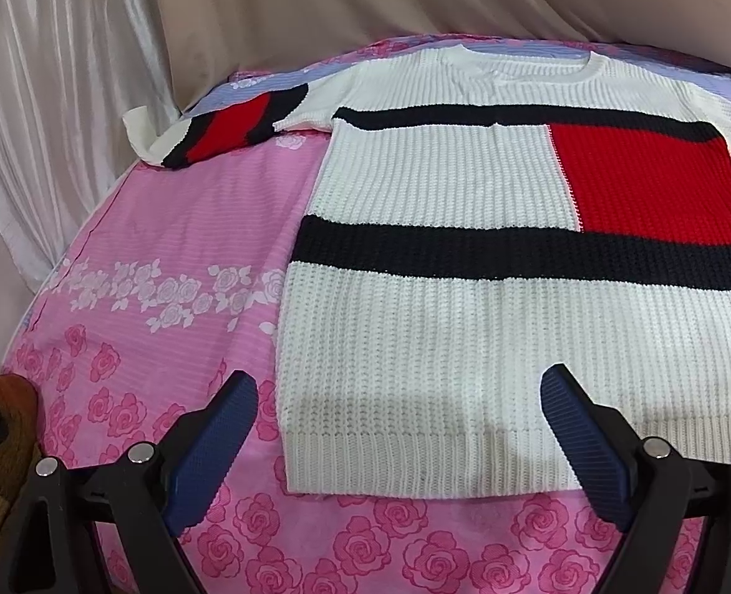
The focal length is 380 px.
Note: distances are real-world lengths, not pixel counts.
How far is pixel (305, 357) to pixel (462, 375)?
The distance is about 3.9 in.
Pixel (314, 481) or pixel (121, 134): which one is farther away from the camera?
It's pixel (121, 134).
Is the gap between the camera and pixel (445, 228) smaller than 20 in? (yes/no)
Yes.
What is the distance between pixel (121, 134) and pixel (445, 228), measured point to point?
They're about 21.0 in apart.
From the camera's point of view, is pixel (103, 246) or pixel (462, 375) farther away?
It would be pixel (103, 246).
